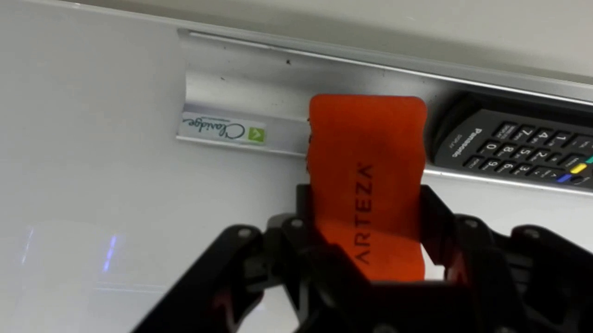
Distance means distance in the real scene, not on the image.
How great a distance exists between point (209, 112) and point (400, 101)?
109mm

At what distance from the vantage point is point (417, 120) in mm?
159

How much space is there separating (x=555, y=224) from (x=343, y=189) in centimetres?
20.3

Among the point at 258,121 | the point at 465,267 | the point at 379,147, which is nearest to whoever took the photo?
the point at 465,267

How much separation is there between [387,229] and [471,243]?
51 mm

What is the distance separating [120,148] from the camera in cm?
20.6

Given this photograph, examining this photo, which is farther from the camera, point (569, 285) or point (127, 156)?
point (127, 156)

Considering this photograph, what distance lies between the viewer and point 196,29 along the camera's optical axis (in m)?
0.168

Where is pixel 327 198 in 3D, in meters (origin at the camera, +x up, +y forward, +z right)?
(-0.014, 0.156, 0.013)

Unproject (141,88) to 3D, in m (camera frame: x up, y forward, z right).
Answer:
(0.047, 0.199, -0.092)

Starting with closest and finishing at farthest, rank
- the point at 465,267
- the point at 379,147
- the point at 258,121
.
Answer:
the point at 465,267
the point at 379,147
the point at 258,121

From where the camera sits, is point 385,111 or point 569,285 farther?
point 385,111

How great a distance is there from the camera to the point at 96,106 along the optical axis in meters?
0.199

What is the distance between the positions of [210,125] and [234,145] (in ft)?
0.060

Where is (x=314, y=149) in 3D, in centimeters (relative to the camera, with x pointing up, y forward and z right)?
(0.8, 15.7, 0.7)

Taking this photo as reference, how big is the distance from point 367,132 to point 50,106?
0.180 meters

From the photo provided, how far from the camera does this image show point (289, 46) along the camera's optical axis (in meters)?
0.174

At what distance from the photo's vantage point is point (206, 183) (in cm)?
21.8

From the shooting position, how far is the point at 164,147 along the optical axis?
0.209 m

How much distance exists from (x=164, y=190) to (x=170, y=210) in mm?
15

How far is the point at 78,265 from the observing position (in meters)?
0.228

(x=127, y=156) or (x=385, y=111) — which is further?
(x=127, y=156)

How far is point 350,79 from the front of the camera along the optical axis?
0.623 feet
